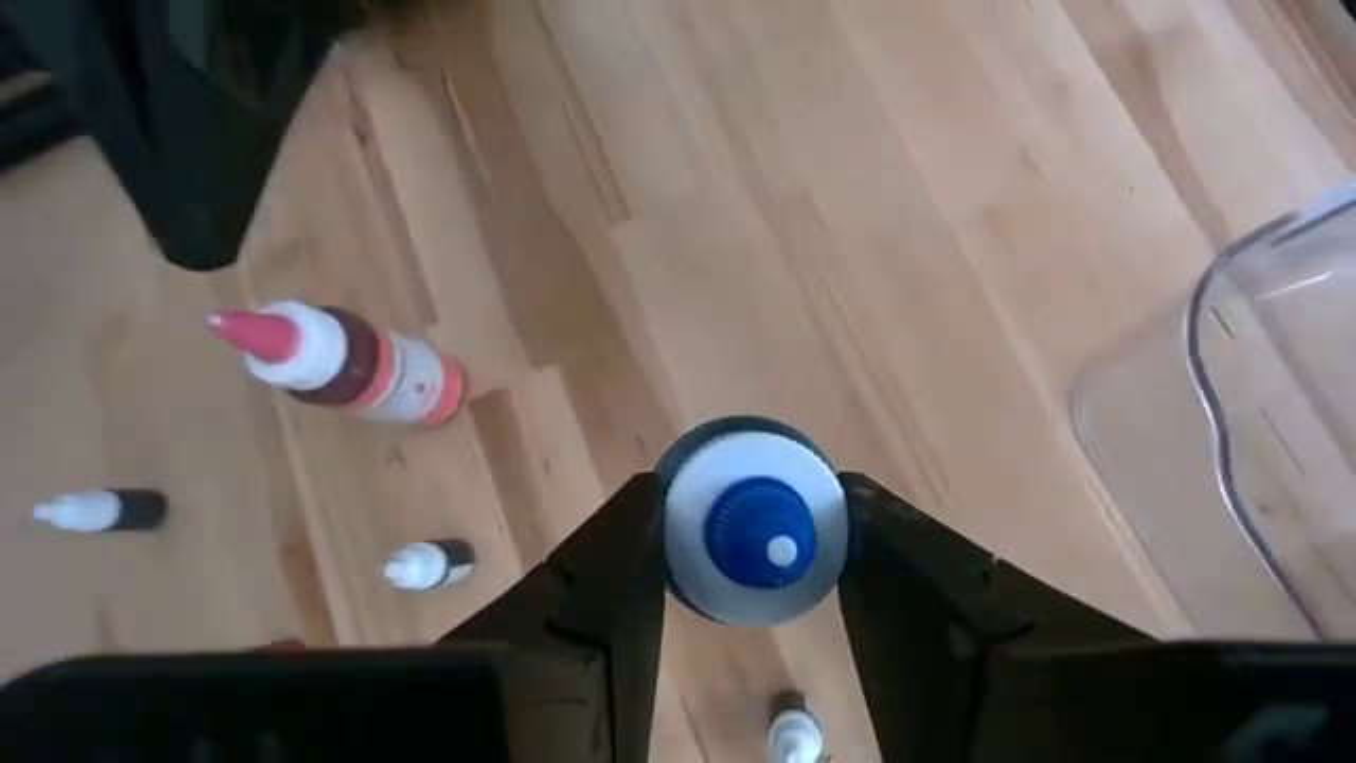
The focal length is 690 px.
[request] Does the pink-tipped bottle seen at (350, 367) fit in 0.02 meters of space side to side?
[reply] no
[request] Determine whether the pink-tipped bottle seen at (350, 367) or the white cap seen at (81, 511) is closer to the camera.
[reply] pink-tipped bottle
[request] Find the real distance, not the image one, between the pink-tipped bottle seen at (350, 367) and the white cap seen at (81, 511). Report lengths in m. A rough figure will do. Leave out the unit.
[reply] 0.16
